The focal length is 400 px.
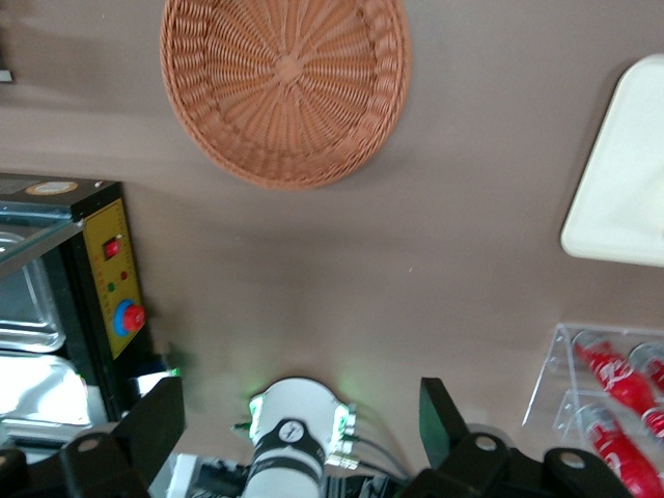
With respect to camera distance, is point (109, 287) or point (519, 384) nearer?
point (109, 287)

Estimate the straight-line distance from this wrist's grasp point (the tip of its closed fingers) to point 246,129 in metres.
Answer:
0.450

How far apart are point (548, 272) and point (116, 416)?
0.725 m

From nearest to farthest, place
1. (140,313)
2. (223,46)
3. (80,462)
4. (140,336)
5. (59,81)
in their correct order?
(80,462), (223,46), (59,81), (140,313), (140,336)

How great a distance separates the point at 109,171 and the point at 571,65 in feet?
2.115

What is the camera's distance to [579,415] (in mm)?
633

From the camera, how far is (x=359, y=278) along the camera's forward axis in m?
0.645

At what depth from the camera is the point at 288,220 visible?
24.00 inches

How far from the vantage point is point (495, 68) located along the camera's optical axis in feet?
1.646

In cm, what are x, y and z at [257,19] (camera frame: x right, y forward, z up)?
(-9.4, 48.9, 28.8)

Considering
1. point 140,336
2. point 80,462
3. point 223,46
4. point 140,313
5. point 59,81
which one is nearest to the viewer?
point 80,462

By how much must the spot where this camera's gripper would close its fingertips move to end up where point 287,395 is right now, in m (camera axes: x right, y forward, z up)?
(-0.070, 0.540, -0.195)

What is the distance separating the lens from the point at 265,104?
1.736 ft

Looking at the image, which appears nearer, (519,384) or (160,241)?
(160,241)

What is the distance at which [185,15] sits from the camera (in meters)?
0.460

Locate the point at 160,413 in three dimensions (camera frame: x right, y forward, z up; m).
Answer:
(-0.056, 0.129, -0.051)

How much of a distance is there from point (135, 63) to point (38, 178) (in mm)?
231

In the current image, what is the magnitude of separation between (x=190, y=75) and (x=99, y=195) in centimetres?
20.7

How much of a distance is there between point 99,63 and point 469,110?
1.620 ft

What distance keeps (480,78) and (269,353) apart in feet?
1.797

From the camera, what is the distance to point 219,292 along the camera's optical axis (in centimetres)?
67.5

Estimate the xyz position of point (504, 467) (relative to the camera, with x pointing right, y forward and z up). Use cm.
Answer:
(4.1, 9.7, -5.2)

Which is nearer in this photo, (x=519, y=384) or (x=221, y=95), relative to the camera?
(x=221, y=95)

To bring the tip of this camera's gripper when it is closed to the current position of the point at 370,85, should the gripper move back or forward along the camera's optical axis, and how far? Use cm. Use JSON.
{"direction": "forward", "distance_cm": 34.6}

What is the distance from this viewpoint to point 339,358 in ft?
2.356

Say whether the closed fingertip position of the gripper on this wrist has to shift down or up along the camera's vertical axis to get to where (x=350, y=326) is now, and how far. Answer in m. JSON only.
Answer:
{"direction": "down", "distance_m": 0.070}

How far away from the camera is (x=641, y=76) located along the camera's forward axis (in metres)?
0.493
